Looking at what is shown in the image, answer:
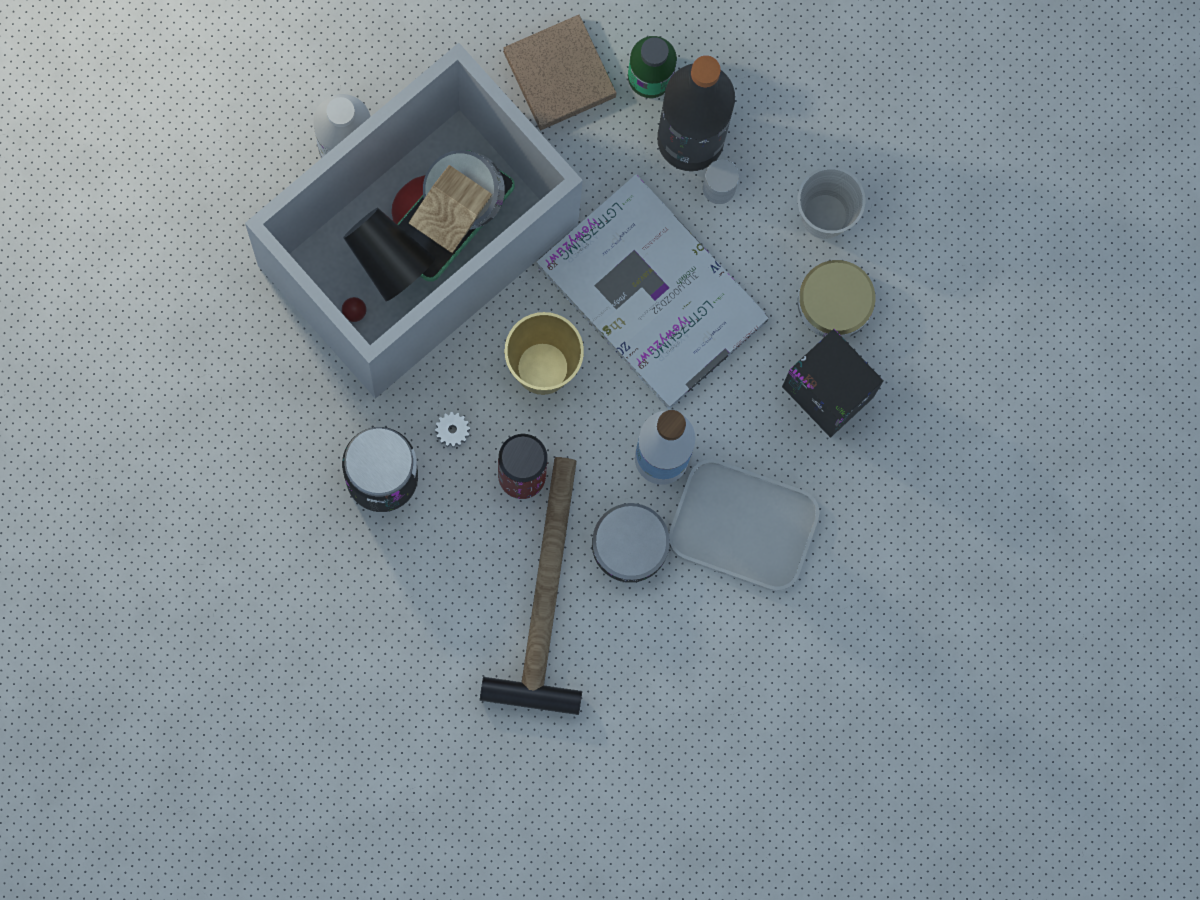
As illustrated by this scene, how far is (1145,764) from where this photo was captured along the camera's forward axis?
13.284ft

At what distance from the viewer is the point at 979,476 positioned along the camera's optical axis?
13.432 feet

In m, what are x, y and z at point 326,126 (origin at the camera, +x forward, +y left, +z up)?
(3.996, 0.297, 0.351)

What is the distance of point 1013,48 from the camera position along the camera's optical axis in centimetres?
417.2

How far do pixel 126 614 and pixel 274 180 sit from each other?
51.4 centimetres

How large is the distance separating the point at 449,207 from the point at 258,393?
0.34 meters

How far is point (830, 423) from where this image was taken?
158.82 inches

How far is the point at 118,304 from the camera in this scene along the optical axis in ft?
13.44

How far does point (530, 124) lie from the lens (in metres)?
3.92

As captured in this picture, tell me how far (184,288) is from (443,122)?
34.5 centimetres

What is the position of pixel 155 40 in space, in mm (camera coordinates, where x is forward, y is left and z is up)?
(4145, 501, 461)

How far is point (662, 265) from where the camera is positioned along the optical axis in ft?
13.45

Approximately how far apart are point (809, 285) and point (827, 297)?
0.02 m

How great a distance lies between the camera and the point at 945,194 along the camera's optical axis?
4.14 meters
